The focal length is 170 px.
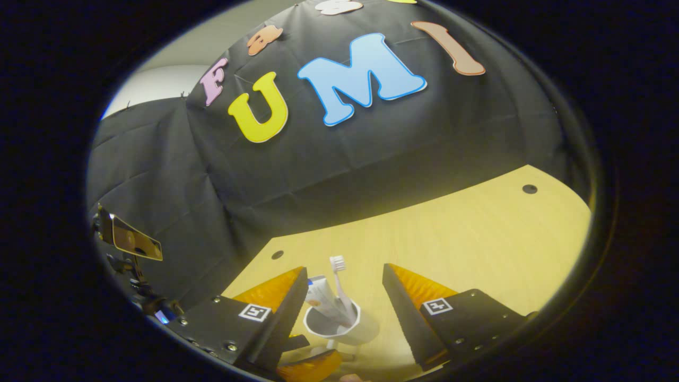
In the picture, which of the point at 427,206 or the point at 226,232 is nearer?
the point at 427,206

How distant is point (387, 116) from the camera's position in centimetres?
46.7

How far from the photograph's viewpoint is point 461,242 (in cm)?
32.4

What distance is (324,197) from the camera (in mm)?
701

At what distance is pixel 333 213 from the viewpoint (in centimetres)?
73.0

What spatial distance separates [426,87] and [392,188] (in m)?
0.411

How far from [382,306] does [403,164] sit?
0.472 m

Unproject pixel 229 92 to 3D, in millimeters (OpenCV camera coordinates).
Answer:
(-529, -564, 556)

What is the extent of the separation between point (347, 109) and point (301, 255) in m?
0.621

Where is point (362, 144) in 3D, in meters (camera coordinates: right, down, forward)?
(0.076, -0.193, 0.543)

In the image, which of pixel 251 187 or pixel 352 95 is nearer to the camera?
pixel 352 95

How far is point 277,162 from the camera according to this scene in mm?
678

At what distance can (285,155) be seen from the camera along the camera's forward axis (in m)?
0.652

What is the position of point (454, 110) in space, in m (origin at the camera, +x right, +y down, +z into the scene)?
(0.356, -0.296, 0.378)

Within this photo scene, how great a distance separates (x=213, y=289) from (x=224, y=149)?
93.1cm

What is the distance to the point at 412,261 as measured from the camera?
0.363m

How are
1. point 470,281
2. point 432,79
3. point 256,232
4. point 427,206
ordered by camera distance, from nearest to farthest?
point 470,281 → point 432,79 → point 427,206 → point 256,232

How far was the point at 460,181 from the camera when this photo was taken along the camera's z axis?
495 millimetres

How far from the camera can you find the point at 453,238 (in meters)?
0.352

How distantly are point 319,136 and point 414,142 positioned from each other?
321 millimetres

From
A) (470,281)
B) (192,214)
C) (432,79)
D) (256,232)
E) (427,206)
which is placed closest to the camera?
(470,281)

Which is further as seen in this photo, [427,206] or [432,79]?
[427,206]

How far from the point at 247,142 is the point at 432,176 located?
30.22 inches
